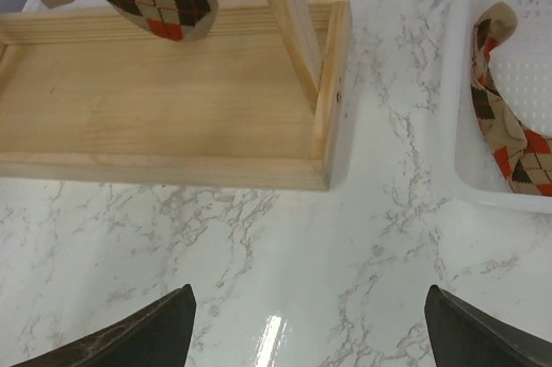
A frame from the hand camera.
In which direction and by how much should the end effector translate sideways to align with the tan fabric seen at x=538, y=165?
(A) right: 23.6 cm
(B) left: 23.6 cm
(A) right: 23.6 cm
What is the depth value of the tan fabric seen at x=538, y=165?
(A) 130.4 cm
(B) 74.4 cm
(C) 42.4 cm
(C) 42.4 cm
